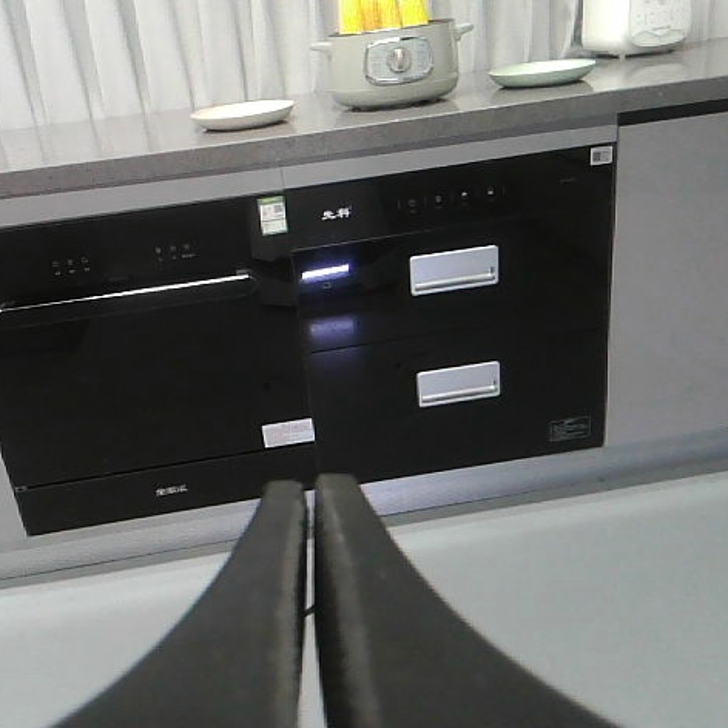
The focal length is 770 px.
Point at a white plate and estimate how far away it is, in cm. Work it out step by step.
Location: (250, 116)
Opposite edges: (198, 122), (290, 108)
Size in pixels = sqrt((290 - 198)**2 + (122 - 108)**2) = 93 px
Physical size ~ 16.5 cm
Distance from the camera = focal length * physical size / size in pixels = 770 * 16.5 / 93 = 136.6 cm
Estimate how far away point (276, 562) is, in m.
0.091
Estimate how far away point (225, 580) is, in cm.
8.6
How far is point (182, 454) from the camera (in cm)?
149.0
